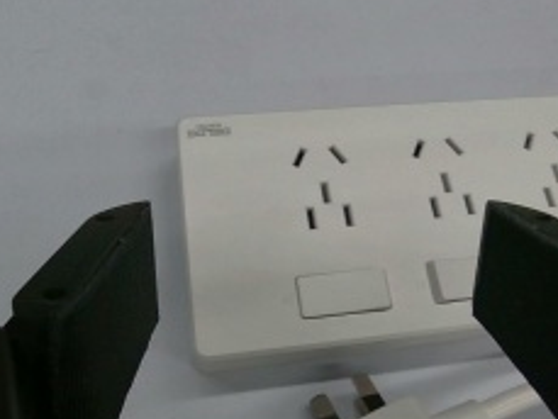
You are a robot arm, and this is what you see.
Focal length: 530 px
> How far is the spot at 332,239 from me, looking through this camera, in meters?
From the lens, the spot at 332,239 is about 0.173 m away.
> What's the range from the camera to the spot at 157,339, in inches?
The camera sees the spot at 157,339 at a depth of 7.0 in.
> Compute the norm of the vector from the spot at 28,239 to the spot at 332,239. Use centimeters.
The vector from the spot at 28,239 to the spot at 332,239 has a length of 10.8 cm.
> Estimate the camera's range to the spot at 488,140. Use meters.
Measured from the camera, the spot at 488,140 is 0.194 m away.
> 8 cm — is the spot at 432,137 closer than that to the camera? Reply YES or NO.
NO
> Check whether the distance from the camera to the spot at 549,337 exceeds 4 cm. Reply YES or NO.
YES
